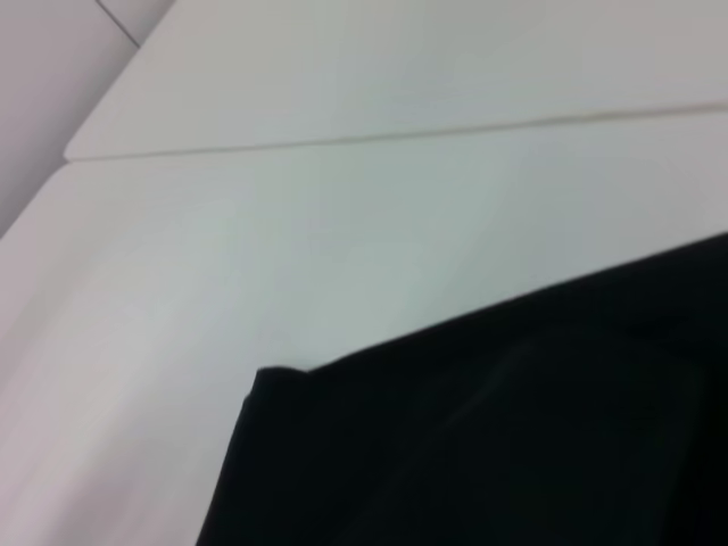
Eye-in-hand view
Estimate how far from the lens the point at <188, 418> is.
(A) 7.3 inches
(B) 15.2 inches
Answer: (B) 15.2 inches
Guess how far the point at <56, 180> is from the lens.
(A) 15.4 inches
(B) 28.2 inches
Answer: (B) 28.2 inches
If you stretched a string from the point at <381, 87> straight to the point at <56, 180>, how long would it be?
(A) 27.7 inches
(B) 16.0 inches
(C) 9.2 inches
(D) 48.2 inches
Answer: (B) 16.0 inches
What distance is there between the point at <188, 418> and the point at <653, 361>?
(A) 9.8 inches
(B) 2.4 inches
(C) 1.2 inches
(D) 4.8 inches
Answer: (A) 9.8 inches
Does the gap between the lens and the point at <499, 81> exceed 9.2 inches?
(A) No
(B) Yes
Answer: (B) Yes
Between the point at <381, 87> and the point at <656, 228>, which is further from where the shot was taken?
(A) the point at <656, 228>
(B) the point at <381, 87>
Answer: (B) the point at <381, 87>
